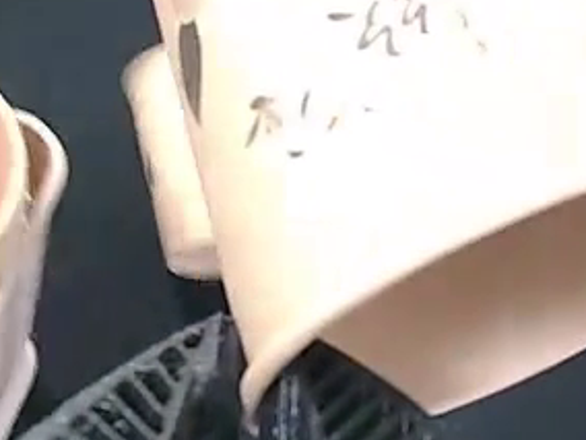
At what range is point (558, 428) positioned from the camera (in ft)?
1.39

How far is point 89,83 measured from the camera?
1.422 feet

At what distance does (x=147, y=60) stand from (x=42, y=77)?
0.211 ft

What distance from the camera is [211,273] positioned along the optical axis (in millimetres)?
394

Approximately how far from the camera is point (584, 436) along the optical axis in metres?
0.42

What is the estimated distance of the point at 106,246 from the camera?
1.319ft

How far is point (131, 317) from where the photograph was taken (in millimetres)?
393

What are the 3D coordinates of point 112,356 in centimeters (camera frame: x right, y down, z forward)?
(-7.3, 5.5, 38.3)

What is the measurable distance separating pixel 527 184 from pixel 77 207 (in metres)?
0.33

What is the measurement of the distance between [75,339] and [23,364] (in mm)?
29

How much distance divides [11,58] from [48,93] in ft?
0.08

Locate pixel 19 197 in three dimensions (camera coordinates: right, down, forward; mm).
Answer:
(-66, -6, 229)

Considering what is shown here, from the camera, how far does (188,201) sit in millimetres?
362

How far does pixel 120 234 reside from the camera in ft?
1.33
